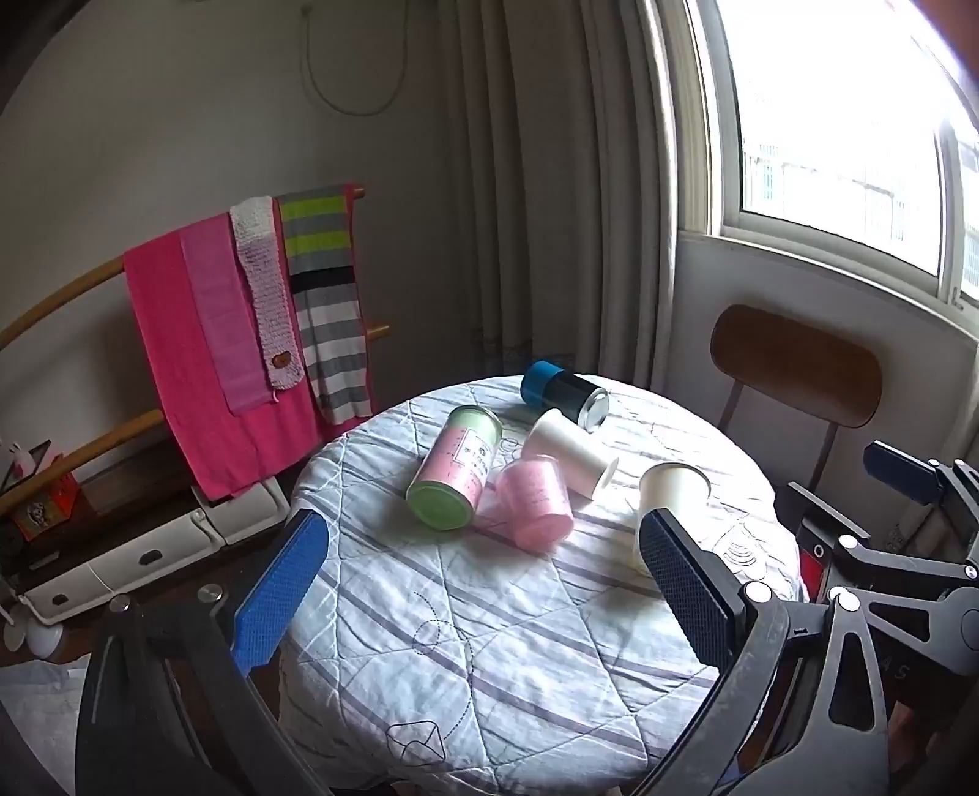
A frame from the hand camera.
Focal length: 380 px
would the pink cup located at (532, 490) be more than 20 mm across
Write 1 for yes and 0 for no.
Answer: 1
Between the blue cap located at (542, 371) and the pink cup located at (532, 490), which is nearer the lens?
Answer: The pink cup.
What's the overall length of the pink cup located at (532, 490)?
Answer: Around 86 mm.
